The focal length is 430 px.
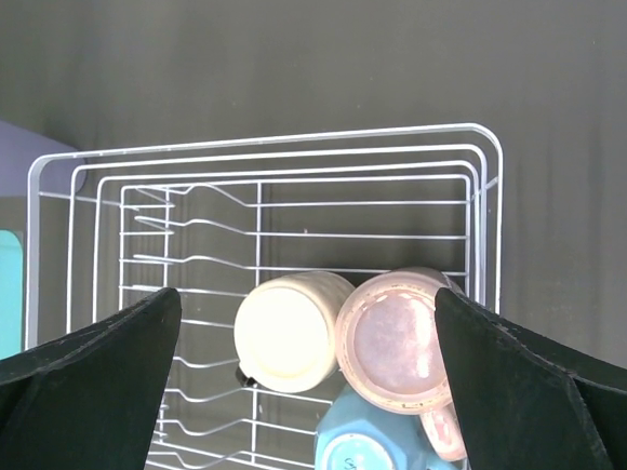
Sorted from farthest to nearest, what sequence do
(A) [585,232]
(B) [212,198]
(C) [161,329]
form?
(B) [212,198]
(A) [585,232]
(C) [161,329]

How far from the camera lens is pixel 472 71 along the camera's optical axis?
1.193 ft

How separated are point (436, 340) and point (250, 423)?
0.872 ft

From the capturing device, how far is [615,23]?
32.7 cm

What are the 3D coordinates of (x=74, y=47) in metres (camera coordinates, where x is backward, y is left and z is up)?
(-0.532, 0.301, 0.236)

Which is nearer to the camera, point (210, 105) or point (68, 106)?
point (210, 105)

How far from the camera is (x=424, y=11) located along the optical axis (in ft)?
1.246

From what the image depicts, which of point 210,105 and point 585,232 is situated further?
point 210,105

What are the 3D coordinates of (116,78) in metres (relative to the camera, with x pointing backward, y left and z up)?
(-0.505, 0.235, 0.187)

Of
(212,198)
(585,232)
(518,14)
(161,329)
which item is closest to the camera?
(161,329)

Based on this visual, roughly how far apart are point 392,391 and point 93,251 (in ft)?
1.359

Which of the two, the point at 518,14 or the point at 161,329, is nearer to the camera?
the point at 161,329

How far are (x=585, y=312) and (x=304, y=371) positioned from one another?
8.92 inches

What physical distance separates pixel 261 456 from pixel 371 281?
264mm

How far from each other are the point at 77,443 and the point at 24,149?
0.454m

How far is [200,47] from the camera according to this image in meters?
0.464

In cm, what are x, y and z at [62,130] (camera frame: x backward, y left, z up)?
(-53.4, 31.7, 13.2)

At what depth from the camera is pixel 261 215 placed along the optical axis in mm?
429

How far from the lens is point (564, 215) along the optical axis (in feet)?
1.102

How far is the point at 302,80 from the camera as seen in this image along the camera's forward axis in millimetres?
420

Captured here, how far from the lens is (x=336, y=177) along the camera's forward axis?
40.2cm

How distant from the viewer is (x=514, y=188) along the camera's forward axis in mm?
350

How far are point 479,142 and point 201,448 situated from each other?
1.359 ft
